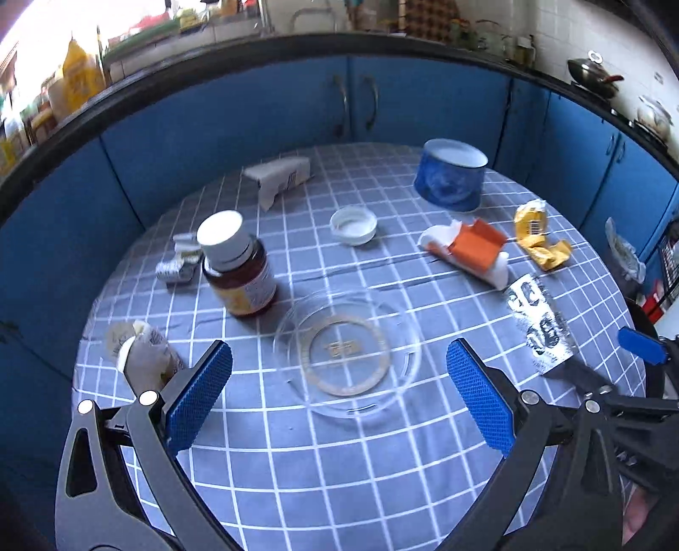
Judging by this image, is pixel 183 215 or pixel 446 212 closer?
pixel 446 212

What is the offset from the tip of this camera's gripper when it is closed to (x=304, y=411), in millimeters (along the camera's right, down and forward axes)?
(-19, 45, 5)

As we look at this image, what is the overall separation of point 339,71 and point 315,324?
1.227ft

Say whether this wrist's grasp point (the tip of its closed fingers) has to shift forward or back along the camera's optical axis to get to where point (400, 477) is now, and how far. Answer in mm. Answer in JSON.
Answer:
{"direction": "back", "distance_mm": 23}

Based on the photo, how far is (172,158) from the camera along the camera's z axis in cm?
26.3

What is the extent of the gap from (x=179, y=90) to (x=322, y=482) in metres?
0.390

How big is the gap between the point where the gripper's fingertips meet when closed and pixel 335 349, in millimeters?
34

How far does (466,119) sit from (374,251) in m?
0.628

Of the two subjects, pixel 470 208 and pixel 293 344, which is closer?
pixel 293 344

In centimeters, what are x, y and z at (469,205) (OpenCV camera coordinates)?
(13.5, -7.0, 24.1)

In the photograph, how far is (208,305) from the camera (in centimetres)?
18.6

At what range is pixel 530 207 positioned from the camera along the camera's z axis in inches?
7.84

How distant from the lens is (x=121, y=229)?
0.860 feet

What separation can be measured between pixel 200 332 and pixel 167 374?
49 millimetres

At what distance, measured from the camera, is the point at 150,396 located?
0.205ft

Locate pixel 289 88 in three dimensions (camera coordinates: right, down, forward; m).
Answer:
(-0.069, -0.259, 0.296)

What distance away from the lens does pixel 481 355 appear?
0.150 meters

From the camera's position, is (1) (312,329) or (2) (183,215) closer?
(1) (312,329)

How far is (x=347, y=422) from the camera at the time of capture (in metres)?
0.131

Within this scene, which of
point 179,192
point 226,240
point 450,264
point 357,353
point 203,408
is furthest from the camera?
point 179,192

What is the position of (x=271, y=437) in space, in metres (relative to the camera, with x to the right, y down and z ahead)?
(-0.038, 0.094, 0.126)

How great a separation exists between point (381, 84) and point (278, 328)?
43.3cm

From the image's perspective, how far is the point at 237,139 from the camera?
305mm

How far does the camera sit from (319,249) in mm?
219

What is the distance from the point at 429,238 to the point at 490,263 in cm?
5.4

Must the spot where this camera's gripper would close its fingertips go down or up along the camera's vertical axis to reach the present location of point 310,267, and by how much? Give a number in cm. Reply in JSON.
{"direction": "up", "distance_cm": 3.9}

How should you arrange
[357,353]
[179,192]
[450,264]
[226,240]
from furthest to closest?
[179,192]
[450,264]
[357,353]
[226,240]
